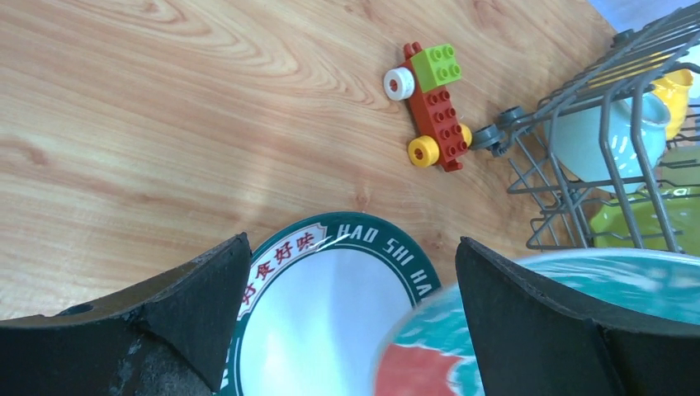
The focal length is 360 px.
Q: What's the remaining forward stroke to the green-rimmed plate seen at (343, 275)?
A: 4.8 cm
